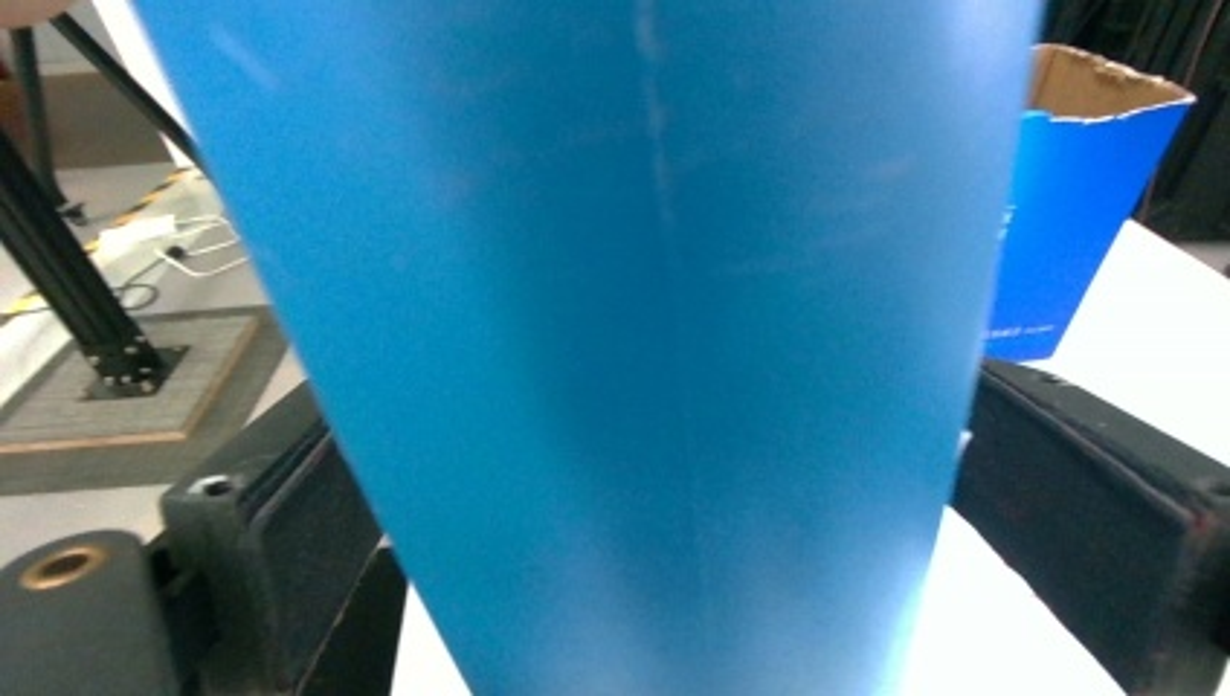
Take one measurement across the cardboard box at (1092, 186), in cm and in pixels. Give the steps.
Physical span ≈ 14.8 cm
Edges: (1063, 332), (1117, 65)
Span in pixels = sqrt((1117 - 1063)^2 + (332 - 65)^2) = 272 px
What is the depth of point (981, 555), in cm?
29.3
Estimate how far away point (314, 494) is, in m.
0.07
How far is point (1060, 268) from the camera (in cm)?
34.9
